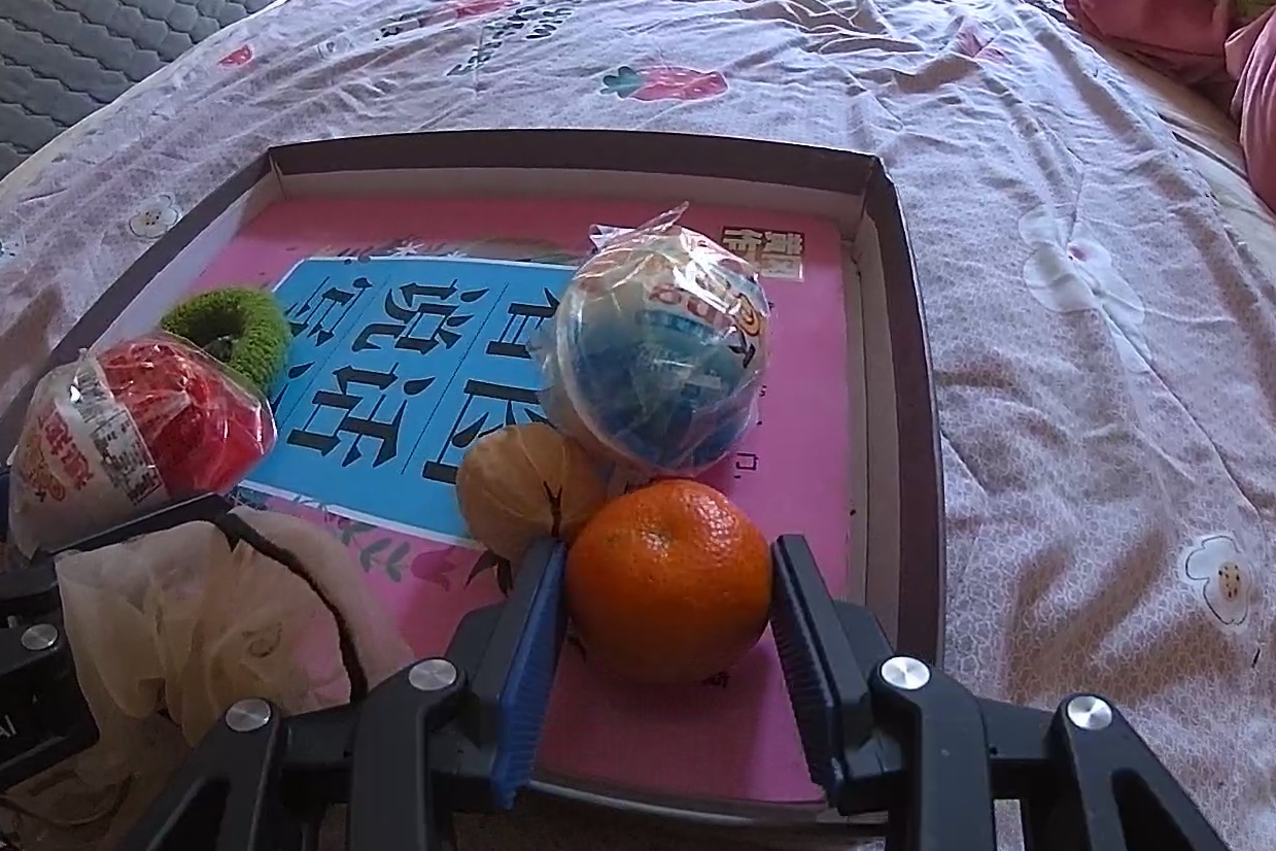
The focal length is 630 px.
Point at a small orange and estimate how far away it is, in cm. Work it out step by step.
Location: (668, 570)
Edge pixels: (574, 623), (767, 545)
Span in the image = √((767 - 574)² + (623 - 545)²) = 208 px
True span ≈ 3.7 cm
Depth = focal length · true span / span in the image = 630 · 3.7 / 208 = 11.2 cm
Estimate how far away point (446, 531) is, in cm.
14.7
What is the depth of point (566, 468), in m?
0.131
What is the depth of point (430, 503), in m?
0.152
